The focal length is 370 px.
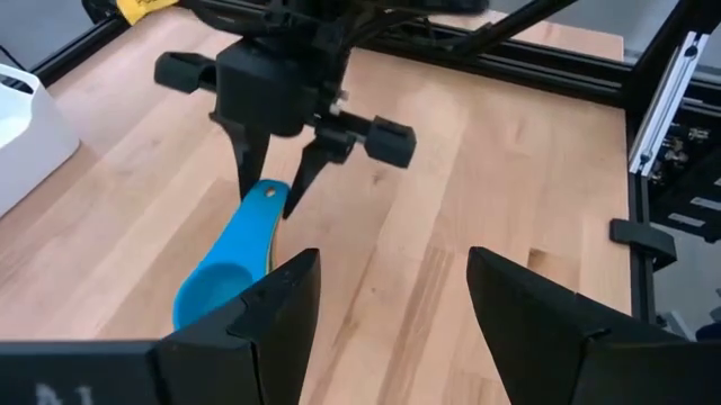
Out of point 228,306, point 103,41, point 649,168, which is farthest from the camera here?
point 103,41

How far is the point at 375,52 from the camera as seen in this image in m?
0.53

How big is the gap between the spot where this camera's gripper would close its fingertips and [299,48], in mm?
157

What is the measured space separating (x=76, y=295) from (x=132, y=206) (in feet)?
0.32

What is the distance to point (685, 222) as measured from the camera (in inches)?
21.32

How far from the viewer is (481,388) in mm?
280

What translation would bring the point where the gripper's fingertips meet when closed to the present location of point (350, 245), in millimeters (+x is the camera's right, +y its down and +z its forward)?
(-22, 19, 241)

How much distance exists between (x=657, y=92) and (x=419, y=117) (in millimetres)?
262

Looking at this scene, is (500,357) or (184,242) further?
(184,242)

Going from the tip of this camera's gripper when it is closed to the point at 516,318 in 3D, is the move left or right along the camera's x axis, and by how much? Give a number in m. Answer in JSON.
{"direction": "right", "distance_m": 0.023}

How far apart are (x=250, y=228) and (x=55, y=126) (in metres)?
0.29

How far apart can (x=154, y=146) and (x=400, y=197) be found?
29.1 cm

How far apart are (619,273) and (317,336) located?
282 mm

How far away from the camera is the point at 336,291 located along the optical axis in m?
0.32

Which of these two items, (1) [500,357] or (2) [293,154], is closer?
(1) [500,357]

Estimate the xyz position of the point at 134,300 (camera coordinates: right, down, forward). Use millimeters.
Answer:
(-200, 83, 317)

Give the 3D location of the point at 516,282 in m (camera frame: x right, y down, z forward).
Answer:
(0.034, 0.017, 0.080)

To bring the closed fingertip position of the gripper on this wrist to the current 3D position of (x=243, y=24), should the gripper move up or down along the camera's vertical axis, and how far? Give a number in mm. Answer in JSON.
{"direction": "up", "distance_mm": 125}

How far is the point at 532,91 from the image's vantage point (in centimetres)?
48.4

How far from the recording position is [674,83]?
387 millimetres

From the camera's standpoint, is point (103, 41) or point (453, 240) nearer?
point (453, 240)

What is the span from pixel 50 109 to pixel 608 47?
729 mm

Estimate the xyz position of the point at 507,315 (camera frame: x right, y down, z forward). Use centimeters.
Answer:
(3.3, 2.5, 8.3)

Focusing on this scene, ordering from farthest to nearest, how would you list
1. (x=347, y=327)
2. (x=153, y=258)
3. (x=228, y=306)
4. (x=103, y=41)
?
(x=103, y=41), (x=153, y=258), (x=347, y=327), (x=228, y=306)

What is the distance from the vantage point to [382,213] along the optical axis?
0.37 meters

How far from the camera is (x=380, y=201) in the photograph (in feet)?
1.25

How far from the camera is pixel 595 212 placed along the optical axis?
376mm
